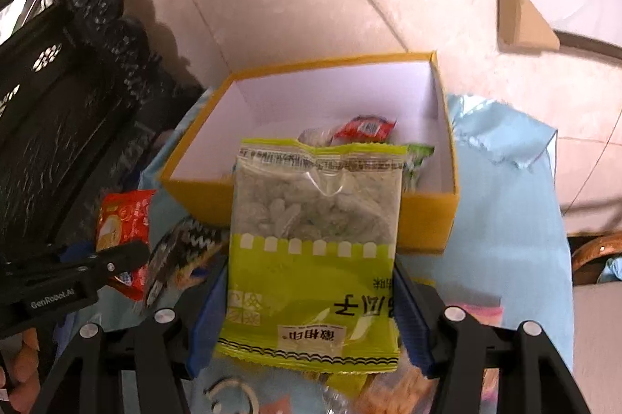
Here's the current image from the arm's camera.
Q1. open gripper how much for the green snack bag at x=315, y=215?
A) 130 millimetres
B) 264 millimetres
C) 64 millimetres
D) 31 millimetres
A1. C

Q2. For the yellow box and the light blue cloth at x=506, y=255, which is farther from the camera?
A) the yellow box
B) the light blue cloth
A2. A

Q3. The red packet at x=124, y=213 is how far from the camera?
A) 68 millimetres
B) 108 millimetres
C) 43 millimetres
D) 171 millimetres
A3. D

